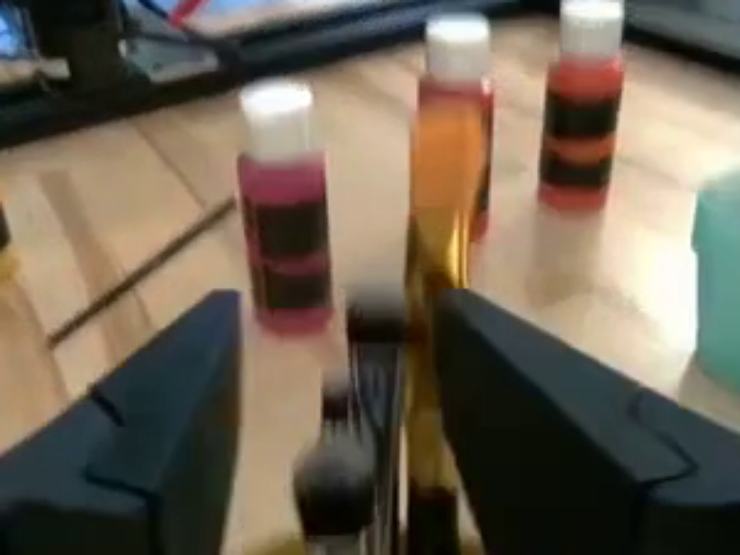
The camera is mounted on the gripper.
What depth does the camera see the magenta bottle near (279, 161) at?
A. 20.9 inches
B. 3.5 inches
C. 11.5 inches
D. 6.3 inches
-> C.
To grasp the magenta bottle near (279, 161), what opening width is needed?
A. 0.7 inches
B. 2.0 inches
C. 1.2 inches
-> C.
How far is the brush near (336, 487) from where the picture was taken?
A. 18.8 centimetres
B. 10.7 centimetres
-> B.
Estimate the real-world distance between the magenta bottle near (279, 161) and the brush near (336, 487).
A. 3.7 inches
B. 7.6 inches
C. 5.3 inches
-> B.
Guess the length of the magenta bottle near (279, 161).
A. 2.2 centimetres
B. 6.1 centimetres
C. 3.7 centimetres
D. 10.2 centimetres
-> D.
